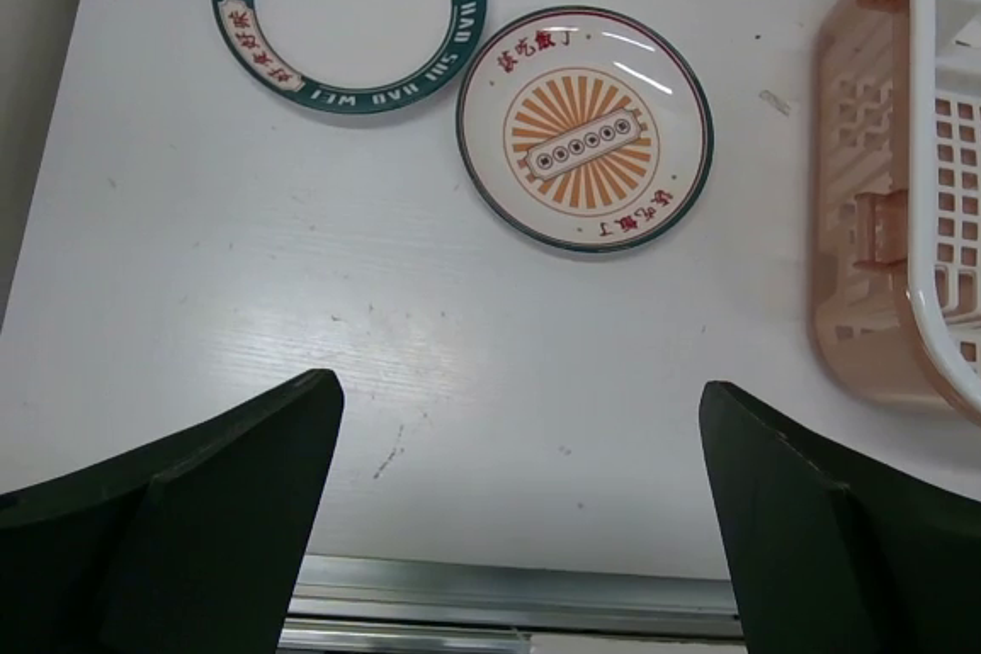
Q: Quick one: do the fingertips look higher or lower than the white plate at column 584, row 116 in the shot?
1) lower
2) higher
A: 1)
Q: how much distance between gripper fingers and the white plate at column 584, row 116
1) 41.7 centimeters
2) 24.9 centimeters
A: 1)
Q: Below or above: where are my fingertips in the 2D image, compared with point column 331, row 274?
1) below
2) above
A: 1)
